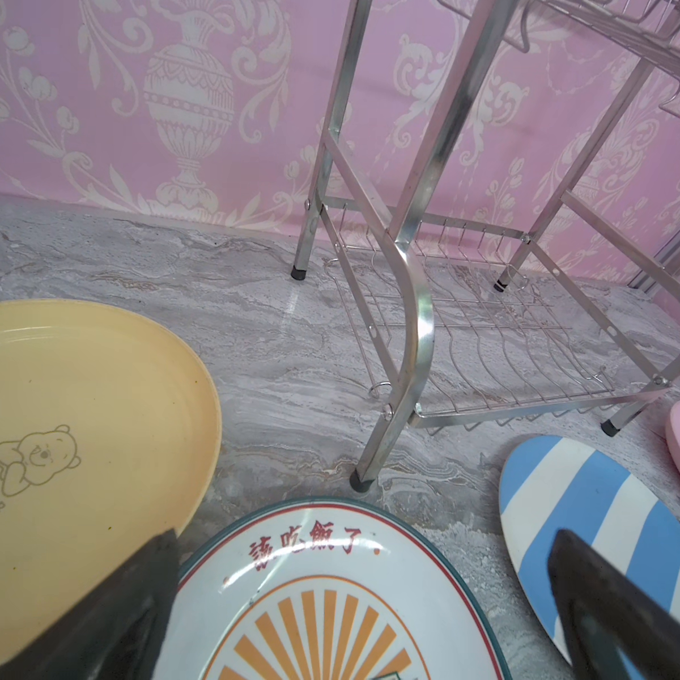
- At what distance from the camera does the dish rack at (524,357) appear?
- 470 millimeters
- At what distance from the camera does the yellow plate at (22,426) appear?
- 228 millimeters
- At what distance from the camera does the striped plate at (566,487) appear?
- 347 millimeters
- Is the yellow plate at (22,426) on the gripper's right or left side?
- Left
- How far should the hand move laterally to line up with the striped plate at (566,487)?
- 188 millimeters to the right
- L/R offset to the dish rack at (524,357) from the tips?
- 204 millimeters to the right
